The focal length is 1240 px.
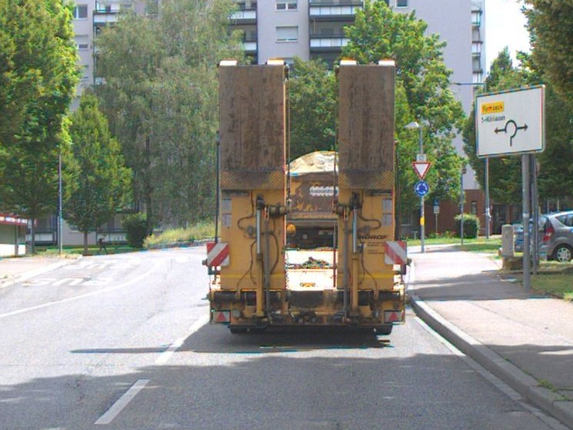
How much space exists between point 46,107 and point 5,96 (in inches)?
284

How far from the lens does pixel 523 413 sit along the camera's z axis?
33.6 ft

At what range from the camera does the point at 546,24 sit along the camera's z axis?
28275 mm

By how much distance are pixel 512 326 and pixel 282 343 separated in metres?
3.25

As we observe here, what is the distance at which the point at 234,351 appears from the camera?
15.2m

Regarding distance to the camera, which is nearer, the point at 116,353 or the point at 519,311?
the point at 116,353

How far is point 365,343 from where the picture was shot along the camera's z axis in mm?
16152

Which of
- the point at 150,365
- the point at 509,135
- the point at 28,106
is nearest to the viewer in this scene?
the point at 150,365

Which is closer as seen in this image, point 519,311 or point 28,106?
point 519,311

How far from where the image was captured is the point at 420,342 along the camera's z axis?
52.4 feet

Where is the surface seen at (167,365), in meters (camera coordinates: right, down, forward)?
(-1.34, 1.62, 13.96)

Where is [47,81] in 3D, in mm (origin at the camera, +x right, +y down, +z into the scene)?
(-9065, -4817, 47174)

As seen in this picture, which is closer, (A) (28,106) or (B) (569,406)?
(B) (569,406)

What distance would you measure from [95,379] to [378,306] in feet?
14.3

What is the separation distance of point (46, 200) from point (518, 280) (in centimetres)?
3832

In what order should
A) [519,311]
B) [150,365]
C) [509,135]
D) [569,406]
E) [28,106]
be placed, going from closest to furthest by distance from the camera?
[569,406], [150,365], [519,311], [509,135], [28,106]

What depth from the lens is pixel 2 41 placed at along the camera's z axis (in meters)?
44.8

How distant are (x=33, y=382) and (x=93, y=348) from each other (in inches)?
124

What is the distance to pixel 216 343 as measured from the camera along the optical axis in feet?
53.0

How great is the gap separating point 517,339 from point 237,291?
3.54 metres

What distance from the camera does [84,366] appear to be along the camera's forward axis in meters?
13.7

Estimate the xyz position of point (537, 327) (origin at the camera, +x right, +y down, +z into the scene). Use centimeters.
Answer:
(345, 148, 1692)

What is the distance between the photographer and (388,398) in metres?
11.1
